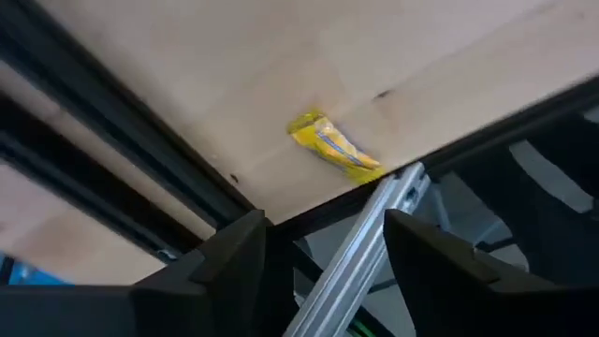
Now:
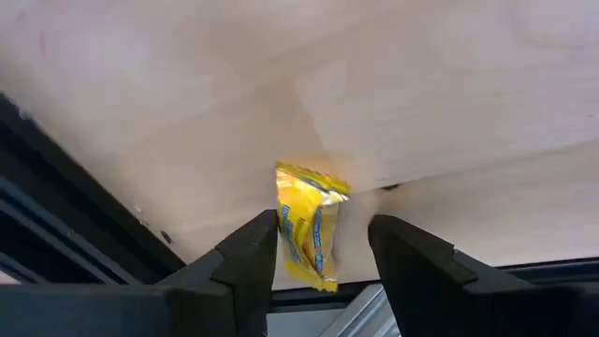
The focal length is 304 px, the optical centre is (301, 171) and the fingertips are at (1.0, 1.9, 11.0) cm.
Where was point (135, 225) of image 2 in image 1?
[212, 171]
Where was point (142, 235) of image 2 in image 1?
[218, 178]
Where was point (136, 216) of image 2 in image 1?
[211, 165]
